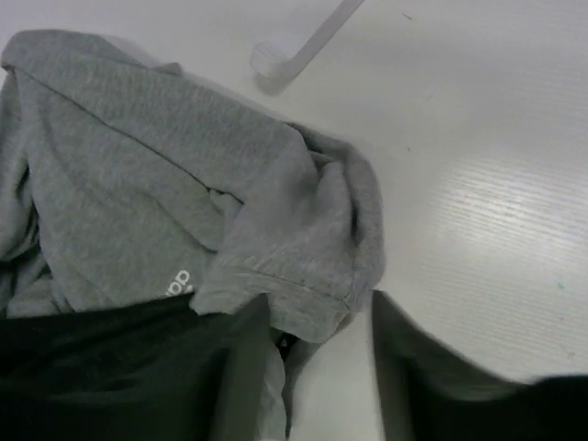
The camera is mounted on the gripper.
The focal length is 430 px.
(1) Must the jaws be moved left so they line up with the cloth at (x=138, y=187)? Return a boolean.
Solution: True
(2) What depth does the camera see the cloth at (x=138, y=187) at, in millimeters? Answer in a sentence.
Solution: The z-distance from the camera to the cloth at (x=138, y=187) is 314 mm.
